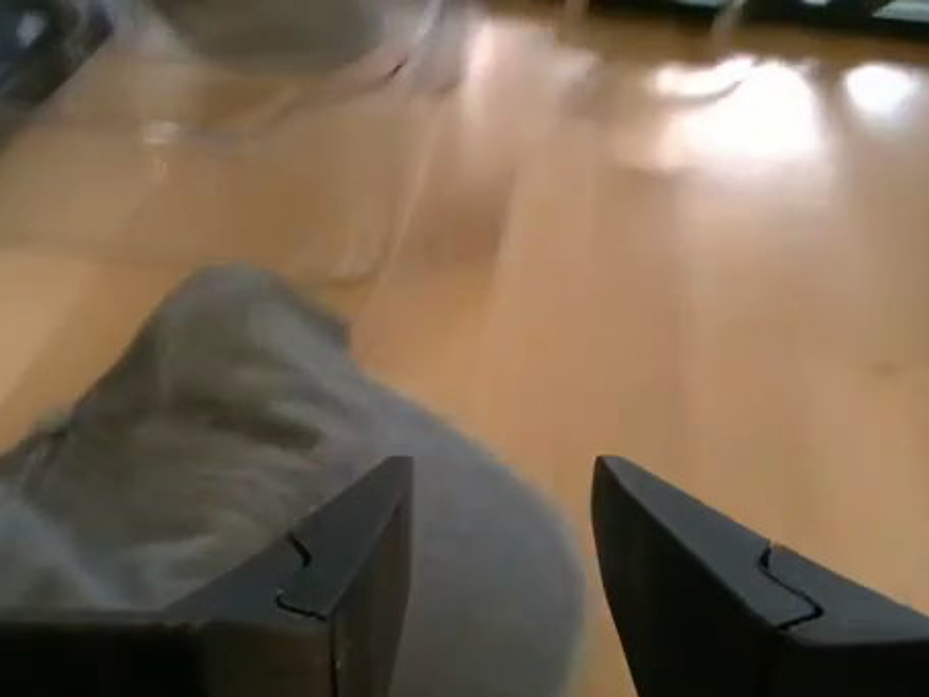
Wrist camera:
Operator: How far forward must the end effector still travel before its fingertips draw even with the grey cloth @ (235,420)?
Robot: 10.8 cm in the pointing direction.
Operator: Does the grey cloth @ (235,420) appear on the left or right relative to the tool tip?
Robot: For the grey cloth @ (235,420), it's left.
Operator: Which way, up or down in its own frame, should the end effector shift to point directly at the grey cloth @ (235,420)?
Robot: Go down.
